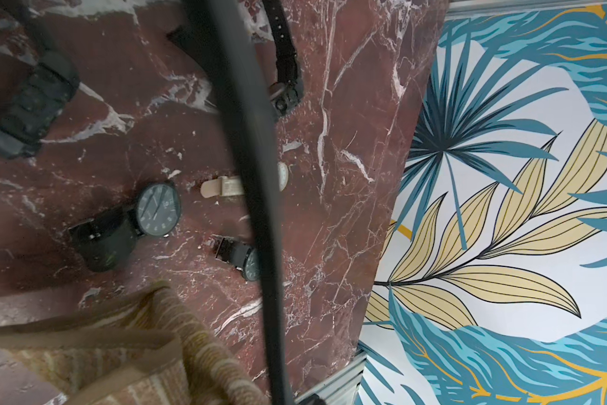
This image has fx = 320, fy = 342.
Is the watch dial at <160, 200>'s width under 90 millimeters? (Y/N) Y.
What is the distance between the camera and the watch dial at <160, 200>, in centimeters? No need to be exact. It's roughly 24 centimeters from the lens.
